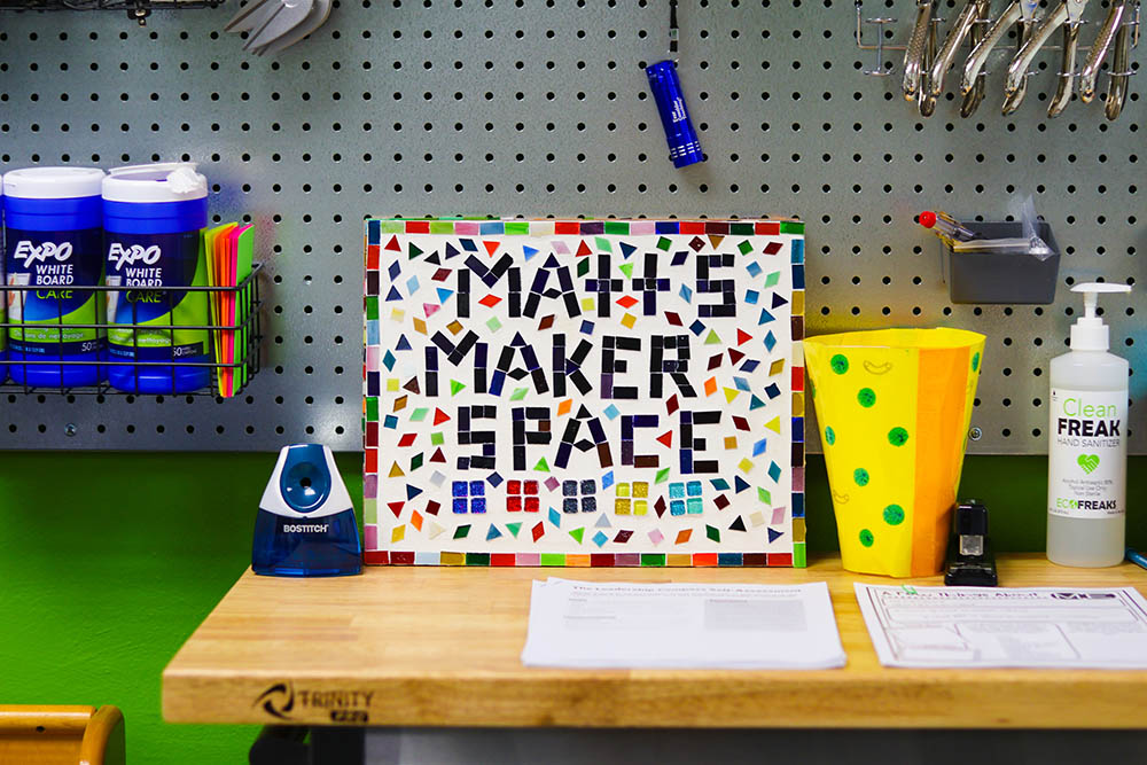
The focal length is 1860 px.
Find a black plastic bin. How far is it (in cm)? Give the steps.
Position in the image: (1003, 270)
Edge pixels: (946, 272), (1059, 267)
Apparent size = √((1059 - 946)² + (272 - 267)²) = 113 px
Physical size ≈ 8.9 cm
Distance = focal length × physical size / apparent size = 1860 × 8.9 / 113 = 146.5 cm
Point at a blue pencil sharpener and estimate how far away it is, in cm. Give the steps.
Position in the image: (306, 518)
Edge pixels: (304, 444), (307, 576)
Apparent size = √((307 - 304)² + (576 - 444)²) = 132 px
Physical size ≈ 10.1 cm
Distance = focal length × physical size / apparent size = 1860 × 10.1 / 132 = 142.3 cm
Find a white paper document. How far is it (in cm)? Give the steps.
Position in the image: (683, 626)
Edge pixels: (531, 624), (839, 633)
Apparent size = √((839 - 531)² + (633 - 624)²) = 308 px
Physical size ≈ 21.7 cm
Distance = focal length × physical size / apparent size = 1860 × 21.7 / 308 = 131.0 cm
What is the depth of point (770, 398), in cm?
146.5
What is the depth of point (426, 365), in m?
1.47
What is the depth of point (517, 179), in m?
1.50
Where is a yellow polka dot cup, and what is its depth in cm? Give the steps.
Position in the image: (894, 439)
Edge pixels: (891, 575), (896, 329)
Apparent size = √((896 - 891)² + (575 - 329)²) = 246 px
Physical size ≈ 18.6 cm
Distance = focal length × physical size / apparent size = 1860 × 18.6 / 246 = 140.6 cm
